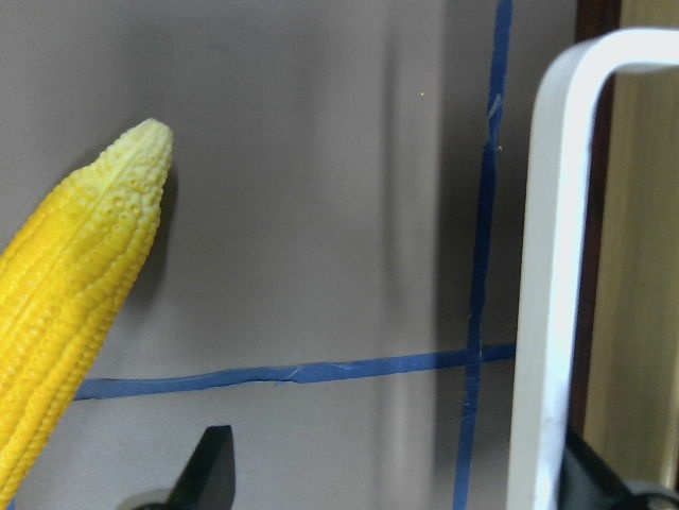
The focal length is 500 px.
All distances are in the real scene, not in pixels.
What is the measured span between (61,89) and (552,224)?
20.3 centimetres

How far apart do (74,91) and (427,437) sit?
0.885ft

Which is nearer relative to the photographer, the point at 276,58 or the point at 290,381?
the point at 276,58

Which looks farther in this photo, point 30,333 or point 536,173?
point 30,333

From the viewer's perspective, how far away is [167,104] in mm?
225

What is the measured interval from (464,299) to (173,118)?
0.189 m

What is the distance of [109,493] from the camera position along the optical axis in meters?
0.256

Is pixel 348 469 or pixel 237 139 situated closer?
pixel 237 139

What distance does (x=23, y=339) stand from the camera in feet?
0.590

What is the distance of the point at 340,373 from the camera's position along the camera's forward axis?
284 mm

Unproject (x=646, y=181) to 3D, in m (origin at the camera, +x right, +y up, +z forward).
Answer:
(0.100, 0.025, 0.165)

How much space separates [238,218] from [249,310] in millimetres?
49

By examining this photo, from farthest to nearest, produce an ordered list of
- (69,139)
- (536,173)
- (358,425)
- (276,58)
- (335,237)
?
(358,425)
(335,237)
(276,58)
(69,139)
(536,173)

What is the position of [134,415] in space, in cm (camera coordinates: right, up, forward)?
(-10.9, -8.2, 25.1)

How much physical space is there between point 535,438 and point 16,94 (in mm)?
233

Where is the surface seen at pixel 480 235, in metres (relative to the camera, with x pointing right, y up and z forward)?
(0.078, 0.011, 0.294)

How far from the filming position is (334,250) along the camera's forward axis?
26.7cm

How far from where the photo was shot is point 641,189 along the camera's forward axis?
0.167 metres

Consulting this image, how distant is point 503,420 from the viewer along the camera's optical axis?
1.092ft

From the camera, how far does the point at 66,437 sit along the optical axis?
24.3 centimetres

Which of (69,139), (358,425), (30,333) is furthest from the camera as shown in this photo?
(358,425)

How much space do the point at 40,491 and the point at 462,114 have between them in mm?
292

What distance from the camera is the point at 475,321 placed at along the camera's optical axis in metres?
0.307
